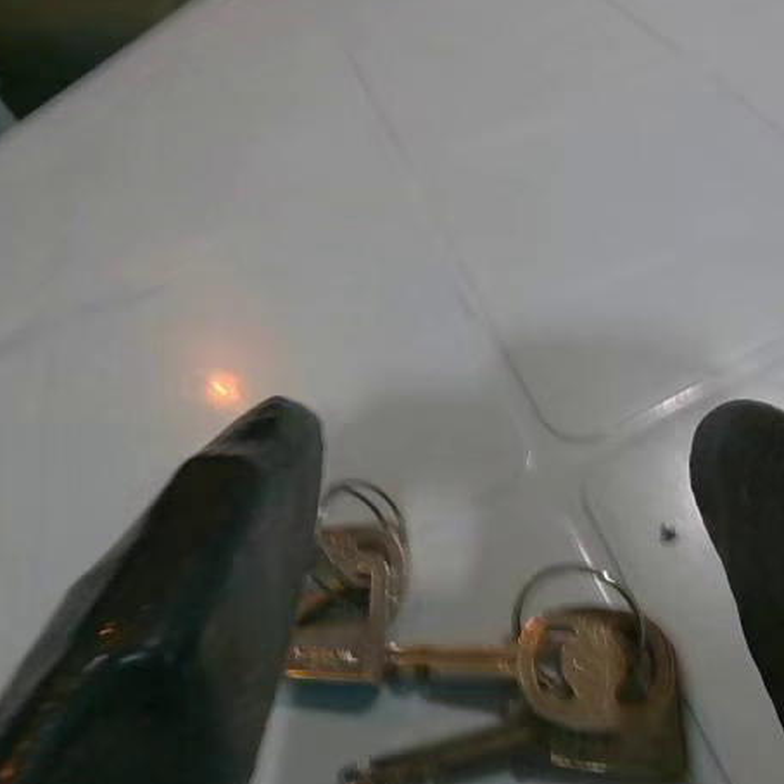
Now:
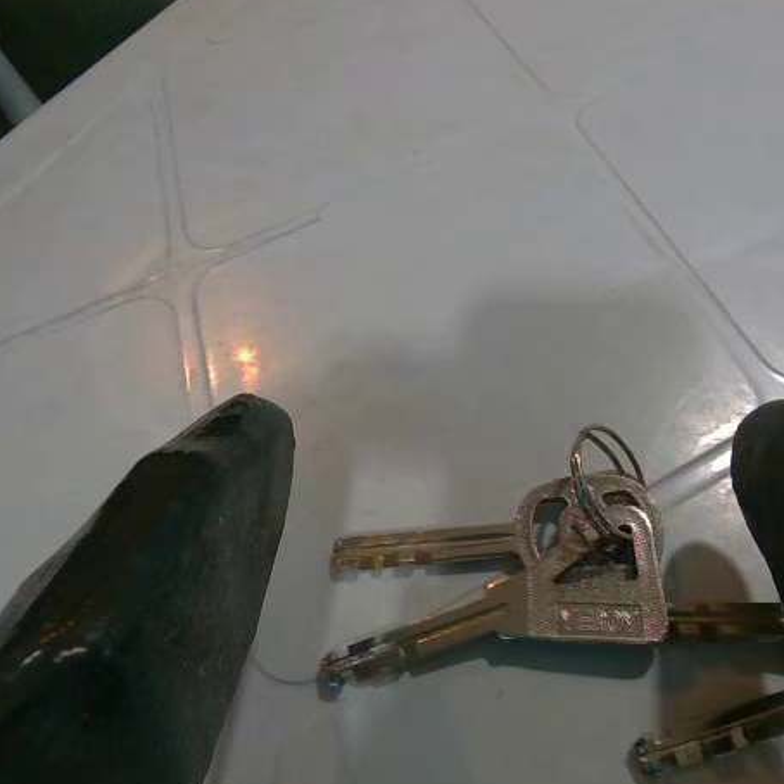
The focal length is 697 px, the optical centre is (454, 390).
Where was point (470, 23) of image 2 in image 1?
[361, 96]
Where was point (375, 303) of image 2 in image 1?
[218, 363]
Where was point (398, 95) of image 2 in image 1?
[282, 166]
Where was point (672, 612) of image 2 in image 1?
[399, 650]
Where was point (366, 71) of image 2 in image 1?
[259, 142]
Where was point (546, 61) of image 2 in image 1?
[420, 134]
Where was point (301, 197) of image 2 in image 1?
[175, 263]
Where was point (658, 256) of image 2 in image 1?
[474, 321]
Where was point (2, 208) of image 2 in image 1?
out of view
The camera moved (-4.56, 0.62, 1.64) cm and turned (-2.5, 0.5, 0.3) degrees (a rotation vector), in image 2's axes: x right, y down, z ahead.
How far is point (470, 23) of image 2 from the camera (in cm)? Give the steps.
In image 1: (361, 96)
Lens distortion: small
Without the rotation = (361, 96) rotated by (2.5, -0.5, -0.3) degrees = (351, 60)
Parallax in x = 351 - 470 = -119 px
Pixels from centre = 351 - 454 = -103 px
Depth = (focal length * move right - pixels from centre * move ahead) / parallax = (697 * (-4.56) - (-103) * 1.64) / (-119) = (-3178.32 - (-168.92)) / (-119) = -3009.4 / (-119) = 25.3 cm
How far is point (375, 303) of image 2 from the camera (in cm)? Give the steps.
In image 1: (218, 363)
Lens distortion: small
Without the rotation = (218, 363) rotated by (2.5, -0.5, -0.3) degrees = (210, 334)
Parallax in x = 210 - 375 = -165 px
Pixels from centre = 210 - 454 = -244 px
Depth = (focal length * move right - pixels from centre * move ahead) / parallax = (697 * (-4.56) - (-244) * 1.64) / (-165) = (-3178.32 - (-400.16)) / (-165) = -2778.16 / (-165) = 16.8 cm
